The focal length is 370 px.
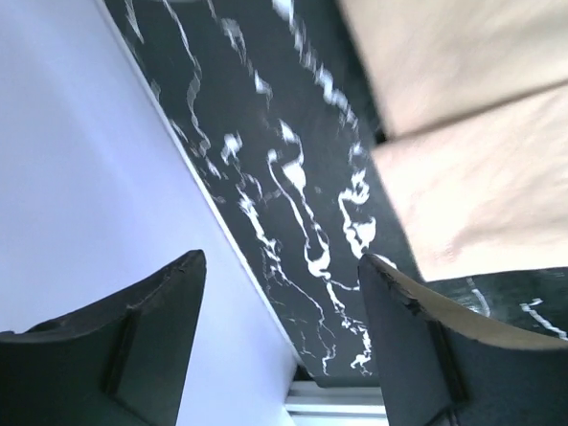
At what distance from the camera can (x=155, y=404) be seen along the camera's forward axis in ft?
0.309

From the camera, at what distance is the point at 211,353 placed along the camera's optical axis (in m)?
0.305

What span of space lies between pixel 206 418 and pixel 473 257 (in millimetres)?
229

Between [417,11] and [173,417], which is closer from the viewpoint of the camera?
[173,417]

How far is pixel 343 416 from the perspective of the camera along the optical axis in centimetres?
36.8

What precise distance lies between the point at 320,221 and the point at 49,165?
6.86 inches

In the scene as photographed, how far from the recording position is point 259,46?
0.217 meters

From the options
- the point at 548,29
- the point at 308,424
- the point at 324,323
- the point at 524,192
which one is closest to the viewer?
the point at 548,29

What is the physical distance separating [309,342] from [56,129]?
25.4 centimetres

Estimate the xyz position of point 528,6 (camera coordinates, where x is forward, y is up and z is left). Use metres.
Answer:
(0.169, 0.095, -0.112)

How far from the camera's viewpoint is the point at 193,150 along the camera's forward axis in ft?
0.877

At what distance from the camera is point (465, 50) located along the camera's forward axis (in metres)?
0.185

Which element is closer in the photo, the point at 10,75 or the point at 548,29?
the point at 548,29

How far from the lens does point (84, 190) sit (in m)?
0.238

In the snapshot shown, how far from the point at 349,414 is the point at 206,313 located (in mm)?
181

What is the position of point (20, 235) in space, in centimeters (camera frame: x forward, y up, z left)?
(19.9, -1.2, 14.1)

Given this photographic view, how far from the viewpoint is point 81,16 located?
24.1cm

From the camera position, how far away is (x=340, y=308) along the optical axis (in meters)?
0.298

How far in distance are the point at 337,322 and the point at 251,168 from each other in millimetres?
146

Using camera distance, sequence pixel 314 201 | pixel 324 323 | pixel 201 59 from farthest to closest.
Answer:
1. pixel 324 323
2. pixel 314 201
3. pixel 201 59

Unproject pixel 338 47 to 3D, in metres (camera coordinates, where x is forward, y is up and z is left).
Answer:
(0.203, 0.091, -0.030)

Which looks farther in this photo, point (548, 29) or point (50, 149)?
point (50, 149)

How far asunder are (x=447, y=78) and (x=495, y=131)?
39mm
